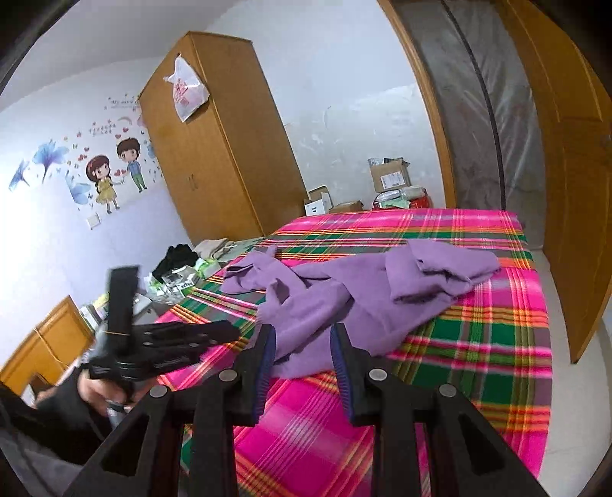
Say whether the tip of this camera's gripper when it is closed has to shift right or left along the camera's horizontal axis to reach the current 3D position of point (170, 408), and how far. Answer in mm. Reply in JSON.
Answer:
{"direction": "left", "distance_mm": 48}

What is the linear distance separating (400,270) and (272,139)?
1.38m

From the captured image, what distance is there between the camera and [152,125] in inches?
49.25

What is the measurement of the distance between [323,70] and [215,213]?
1.17 metres

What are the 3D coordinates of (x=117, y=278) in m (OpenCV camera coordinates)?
(-0.170, 0.008, 0.165)

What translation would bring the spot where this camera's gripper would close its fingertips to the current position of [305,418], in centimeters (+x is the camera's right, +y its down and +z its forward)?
(0.1, 12.3, 8.6)

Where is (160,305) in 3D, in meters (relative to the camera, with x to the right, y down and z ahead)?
(-0.784, 0.200, 1.113)

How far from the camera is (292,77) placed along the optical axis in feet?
3.89

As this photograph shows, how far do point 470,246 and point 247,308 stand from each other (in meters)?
0.46

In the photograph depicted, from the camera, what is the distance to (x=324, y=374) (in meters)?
0.26

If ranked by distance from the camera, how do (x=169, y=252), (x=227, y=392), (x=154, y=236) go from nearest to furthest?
(x=227, y=392), (x=169, y=252), (x=154, y=236)

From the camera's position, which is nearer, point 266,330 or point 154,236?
point 266,330

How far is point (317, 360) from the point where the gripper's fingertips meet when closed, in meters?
0.16

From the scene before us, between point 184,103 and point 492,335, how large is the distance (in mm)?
1479

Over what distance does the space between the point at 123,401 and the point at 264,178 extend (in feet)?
4.35

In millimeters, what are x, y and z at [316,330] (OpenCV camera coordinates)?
(18, 82, 304)

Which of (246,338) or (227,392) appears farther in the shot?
(246,338)

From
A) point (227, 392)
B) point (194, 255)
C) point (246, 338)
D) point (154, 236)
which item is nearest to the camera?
point (227, 392)

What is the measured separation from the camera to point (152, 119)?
121.6cm

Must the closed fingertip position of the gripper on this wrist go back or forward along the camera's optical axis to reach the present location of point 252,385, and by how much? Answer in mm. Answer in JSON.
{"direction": "back", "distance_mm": 51}

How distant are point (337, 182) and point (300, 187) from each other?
0.27 m

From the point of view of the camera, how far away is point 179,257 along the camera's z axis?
108.8cm

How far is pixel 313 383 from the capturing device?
0.25m

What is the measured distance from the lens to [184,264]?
3.557 ft

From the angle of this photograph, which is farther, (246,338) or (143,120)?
(143,120)

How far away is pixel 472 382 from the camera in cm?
17.3

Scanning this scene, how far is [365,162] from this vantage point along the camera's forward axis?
1.32 metres
